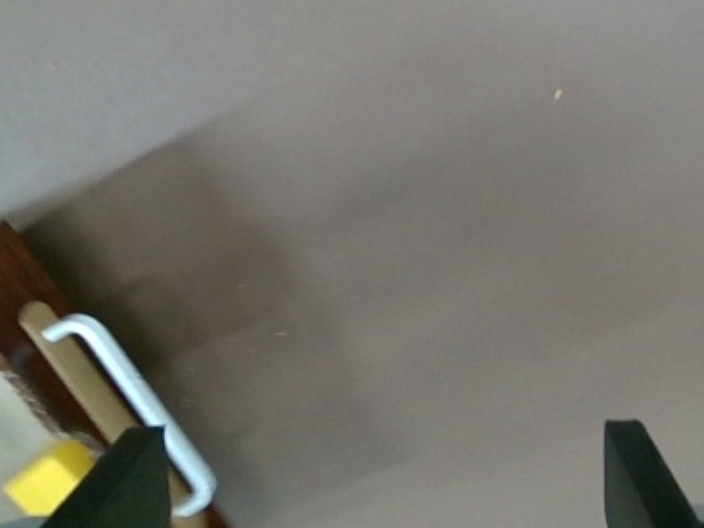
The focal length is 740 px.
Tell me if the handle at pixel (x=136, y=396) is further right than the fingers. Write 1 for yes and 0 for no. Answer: 0
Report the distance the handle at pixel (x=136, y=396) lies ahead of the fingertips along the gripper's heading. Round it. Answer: Approximately 13 inches
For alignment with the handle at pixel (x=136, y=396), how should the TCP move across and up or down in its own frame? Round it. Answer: Left 8 inches, down 5 inches
